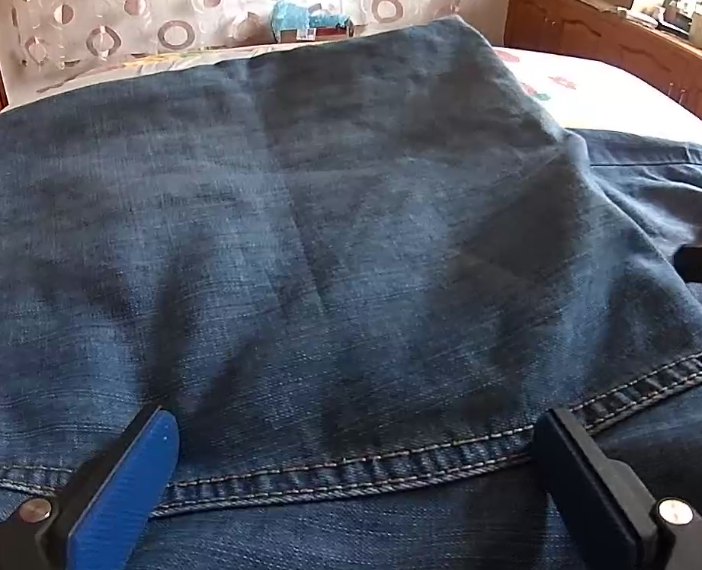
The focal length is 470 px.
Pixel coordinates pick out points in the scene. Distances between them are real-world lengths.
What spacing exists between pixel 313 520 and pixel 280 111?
0.504 feet

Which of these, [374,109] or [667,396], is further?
[374,109]

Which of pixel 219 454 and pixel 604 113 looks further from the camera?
pixel 604 113

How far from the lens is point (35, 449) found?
94mm

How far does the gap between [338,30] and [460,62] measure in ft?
5.841

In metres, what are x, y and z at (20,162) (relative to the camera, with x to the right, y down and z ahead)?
(-0.137, -0.051, 0.157)

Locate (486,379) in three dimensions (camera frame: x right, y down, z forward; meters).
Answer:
(0.035, 0.024, 0.116)

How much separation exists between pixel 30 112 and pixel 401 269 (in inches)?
6.90

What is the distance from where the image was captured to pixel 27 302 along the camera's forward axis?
12.5 cm

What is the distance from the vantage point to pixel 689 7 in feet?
4.112

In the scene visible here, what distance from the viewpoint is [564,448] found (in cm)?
8.9

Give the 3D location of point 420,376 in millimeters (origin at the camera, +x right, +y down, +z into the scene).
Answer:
(17, 23, 117)

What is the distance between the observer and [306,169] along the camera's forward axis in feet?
0.570

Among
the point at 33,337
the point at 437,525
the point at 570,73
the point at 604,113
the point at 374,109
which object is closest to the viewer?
the point at 437,525

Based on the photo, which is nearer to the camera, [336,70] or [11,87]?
[336,70]

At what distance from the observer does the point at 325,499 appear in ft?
0.325

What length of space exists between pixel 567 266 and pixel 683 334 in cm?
4.3

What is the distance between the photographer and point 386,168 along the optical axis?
0.559ft

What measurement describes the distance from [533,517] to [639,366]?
0.054m

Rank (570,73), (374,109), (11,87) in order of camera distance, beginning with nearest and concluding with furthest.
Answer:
(374,109) → (570,73) → (11,87)

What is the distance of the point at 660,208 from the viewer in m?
0.223

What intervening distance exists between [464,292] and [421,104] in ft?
0.307

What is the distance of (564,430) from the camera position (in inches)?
3.68
